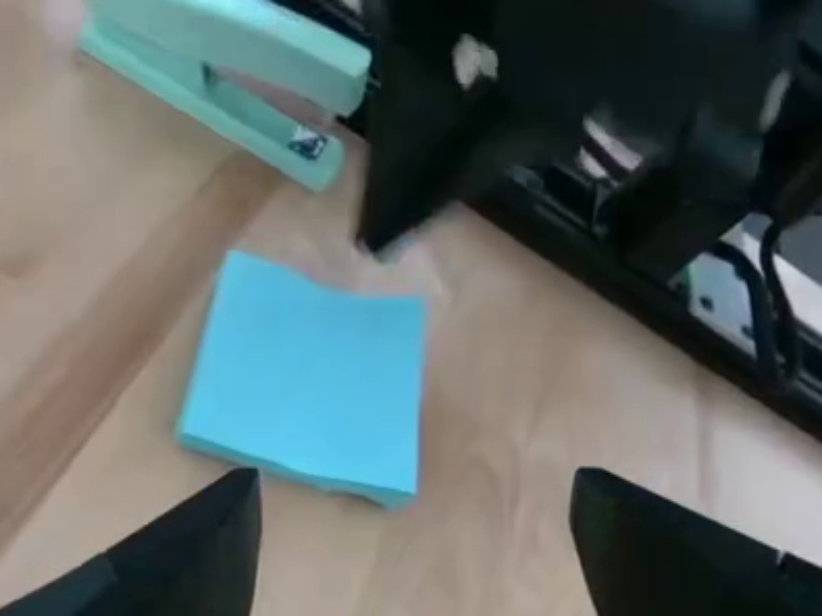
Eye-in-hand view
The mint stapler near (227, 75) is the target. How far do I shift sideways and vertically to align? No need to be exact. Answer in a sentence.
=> Depth aside, aligning with the mint stapler near (227, 75) needs a move of 0.06 m left and 0.08 m up.
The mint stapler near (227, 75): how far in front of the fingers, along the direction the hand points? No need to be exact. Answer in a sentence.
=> Only counting the approach direction, the mint stapler near (227, 75) is forward of the fingertip plane by 0.21 m.
